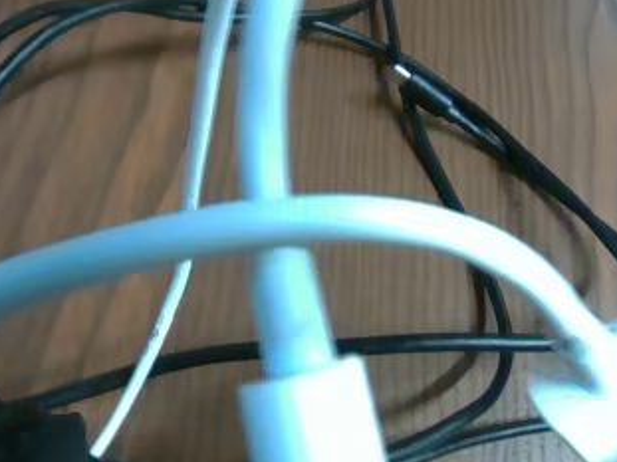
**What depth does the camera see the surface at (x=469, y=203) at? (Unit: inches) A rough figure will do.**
Somewhere near 10 in.

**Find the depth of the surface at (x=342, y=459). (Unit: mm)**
Looks like 76 mm.

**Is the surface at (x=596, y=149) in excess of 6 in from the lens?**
yes

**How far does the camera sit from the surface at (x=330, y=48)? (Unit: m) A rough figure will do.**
I'd estimate 0.28 m.

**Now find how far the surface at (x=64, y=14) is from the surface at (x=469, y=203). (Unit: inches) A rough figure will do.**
It's about 7 in.

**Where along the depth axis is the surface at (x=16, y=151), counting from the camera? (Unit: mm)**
I'd say 253 mm.

